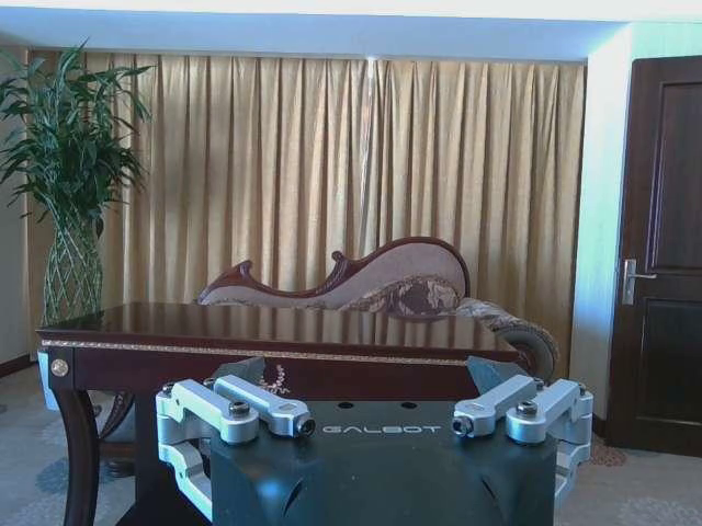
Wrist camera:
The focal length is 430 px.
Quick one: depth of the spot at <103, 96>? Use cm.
About 259.1 centimetres from the camera.
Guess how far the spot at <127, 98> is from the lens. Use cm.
315.4 centimetres.
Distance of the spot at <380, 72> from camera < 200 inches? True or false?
True
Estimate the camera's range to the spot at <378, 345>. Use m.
About 1.054 metres from the camera.
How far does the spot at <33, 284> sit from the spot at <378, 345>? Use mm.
That's roughly 3278 millimetres.
